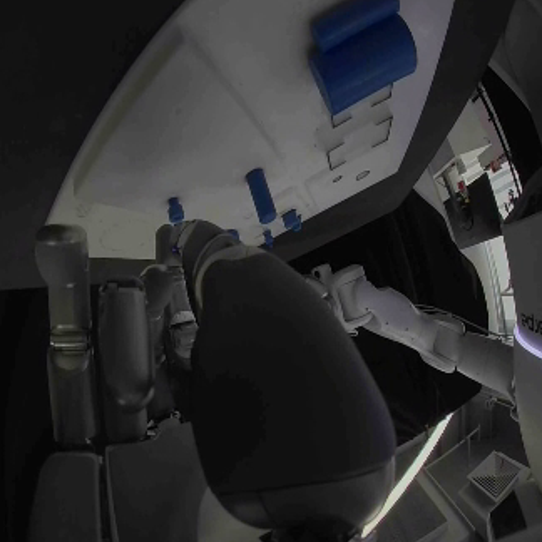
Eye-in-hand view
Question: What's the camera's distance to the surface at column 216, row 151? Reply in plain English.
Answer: The depth of the surface at column 216, row 151 is 0.142 metres.

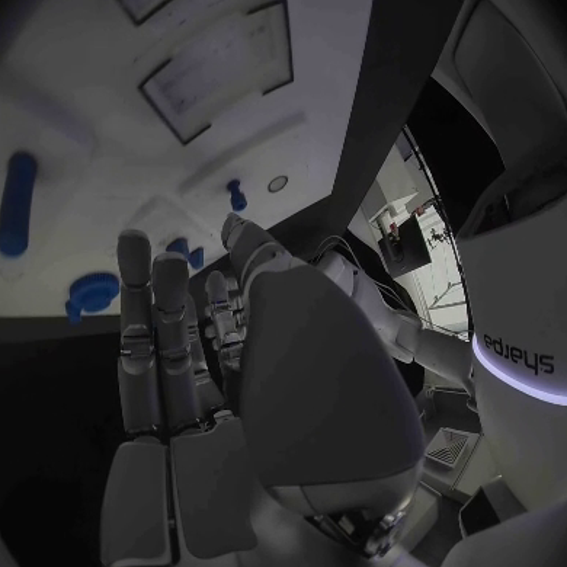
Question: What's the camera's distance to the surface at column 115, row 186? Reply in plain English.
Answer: The depth of the surface at column 115, row 186 is 0.096 metres.

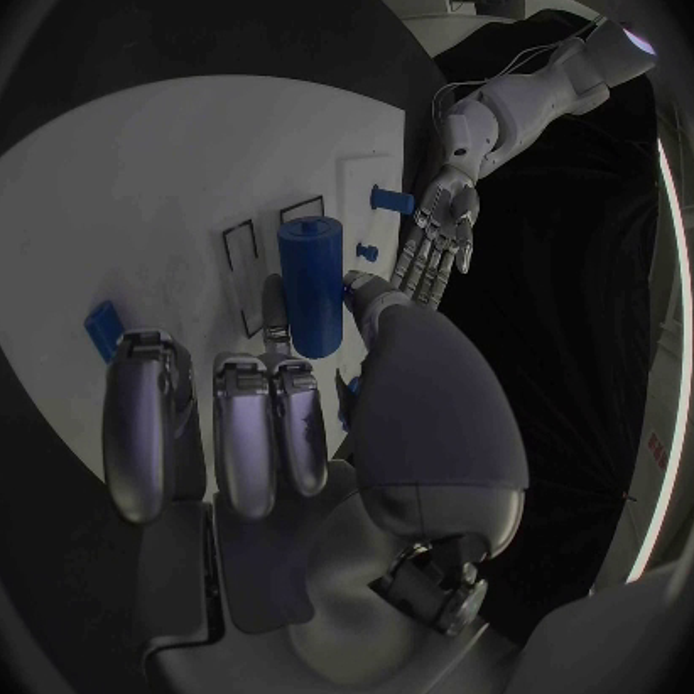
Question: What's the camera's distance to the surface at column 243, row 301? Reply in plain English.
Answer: The depth of the surface at column 243, row 301 is 0.125 metres.

